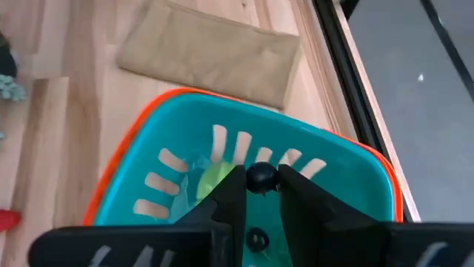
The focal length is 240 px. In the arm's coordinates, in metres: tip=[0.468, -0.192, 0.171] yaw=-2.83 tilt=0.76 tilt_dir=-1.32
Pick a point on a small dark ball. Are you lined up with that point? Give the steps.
Small dark ball: pixel (262, 173)
Going straight down, the gripper lands at: (265, 174)
Error right in the picture ≈ -0.003 m
Error up in the picture ≈ -0.001 m
Picture right, in the arm's axes = (cos(yaw), sin(yaw)) = (cos(-2.83), sin(-2.83)) = (-0.952, -0.307)
Picture up, in the arm's axes = (-sin(yaw), cos(yaw)) = (0.307, -0.952)
Move = error right · picture right + error up · picture up = -0.003 · (-0.952, -0.307) + (-0.001) · (0.307, -0.952) = (0.003, 0.002) m
New position = tip + move = (0.468, -0.192) + (0.003, 0.002) = (0.471, -0.190) m
Distance to move = √(0.003² + 0.002²) = 0.004 m
Lined up (within 0.02 m)? 0.004 < 0.02, so yes
